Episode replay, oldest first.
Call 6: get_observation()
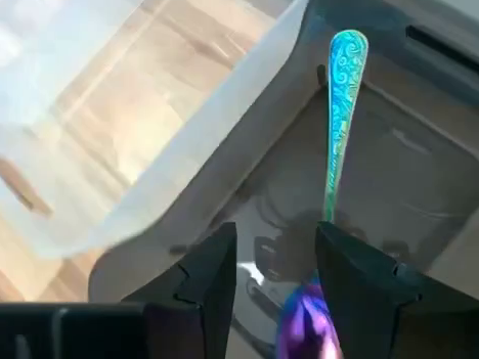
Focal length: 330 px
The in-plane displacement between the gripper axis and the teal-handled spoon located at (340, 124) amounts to 4 centimetres right and 2 centimetres up.
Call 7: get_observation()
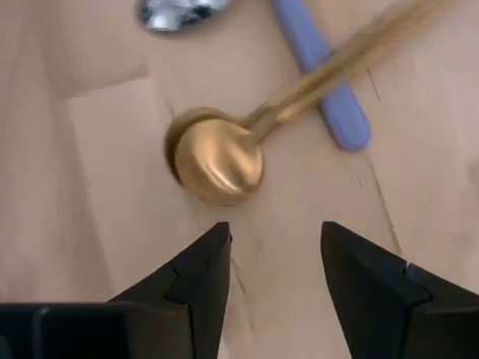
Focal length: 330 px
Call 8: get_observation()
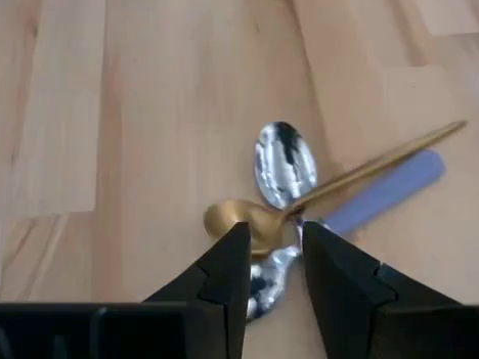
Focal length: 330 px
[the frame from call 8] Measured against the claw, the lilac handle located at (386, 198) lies right.
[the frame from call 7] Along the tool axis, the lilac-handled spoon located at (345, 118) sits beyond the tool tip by 6 centimetres.
